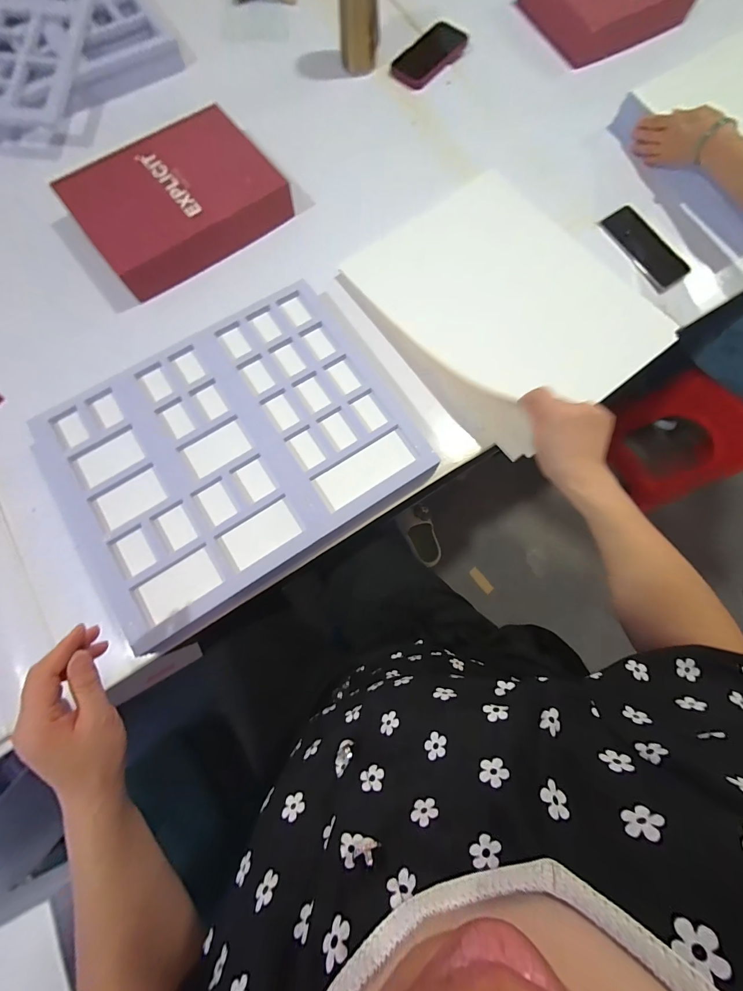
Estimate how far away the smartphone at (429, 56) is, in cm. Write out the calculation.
Edges: (399, 82), (460, 29)
Real size across the view ≈ 15.9 cm
Size in pixels = √((460 − 399)² + (82 − 29)²) = 81 px
Focal length ≈ 350 px
Distance = focal length × real size ÷ size in pixels = 350 × 15.9 ÷ 81 = 68.7 cm
